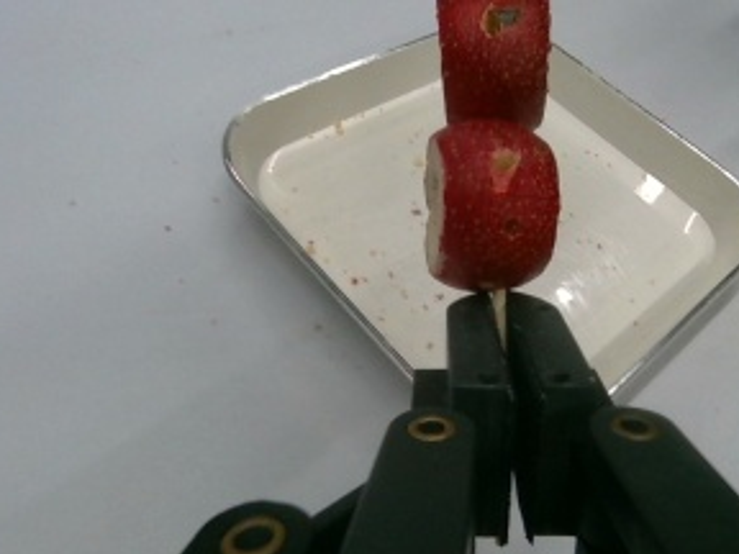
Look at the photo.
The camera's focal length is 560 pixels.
nearer item, the strawberry near (x=488, y=178) vs the tray - The strawberry
the strawberry near (x=488, y=178) width, estimated - 2.1 centimeters
